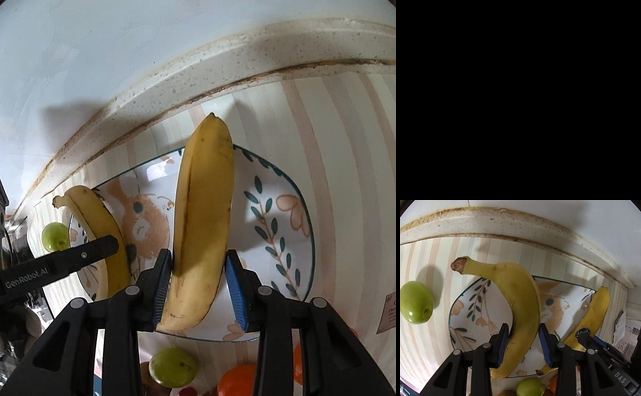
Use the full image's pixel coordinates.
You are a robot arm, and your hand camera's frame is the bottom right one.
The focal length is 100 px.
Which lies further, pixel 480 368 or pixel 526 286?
pixel 526 286

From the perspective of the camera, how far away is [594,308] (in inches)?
5.14

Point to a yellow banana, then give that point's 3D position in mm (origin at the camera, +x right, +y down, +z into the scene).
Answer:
(518, 302), at (-1, 4, 90)

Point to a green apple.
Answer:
(416, 302)

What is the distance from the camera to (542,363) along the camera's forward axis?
15.7cm

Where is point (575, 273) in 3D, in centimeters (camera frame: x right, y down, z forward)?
(9.5, -4.4, 15.5)

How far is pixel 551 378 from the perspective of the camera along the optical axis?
191 mm

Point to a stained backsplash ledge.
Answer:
(505,224)

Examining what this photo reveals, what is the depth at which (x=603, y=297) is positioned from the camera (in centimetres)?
12.4

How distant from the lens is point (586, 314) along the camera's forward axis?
0.147m

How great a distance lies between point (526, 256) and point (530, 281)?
2.48 inches

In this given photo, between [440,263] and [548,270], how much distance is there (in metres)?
0.158

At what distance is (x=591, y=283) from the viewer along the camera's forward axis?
0.170 meters

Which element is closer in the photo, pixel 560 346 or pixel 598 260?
pixel 560 346

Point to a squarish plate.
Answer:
(482, 306)

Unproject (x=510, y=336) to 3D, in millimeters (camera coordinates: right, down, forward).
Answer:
(-11, 44, 111)

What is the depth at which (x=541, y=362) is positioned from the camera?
157 mm

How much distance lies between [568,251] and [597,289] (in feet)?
0.374

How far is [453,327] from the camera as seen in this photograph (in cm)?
9.9

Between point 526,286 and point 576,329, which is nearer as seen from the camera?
point 526,286

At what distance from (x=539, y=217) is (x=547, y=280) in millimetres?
75
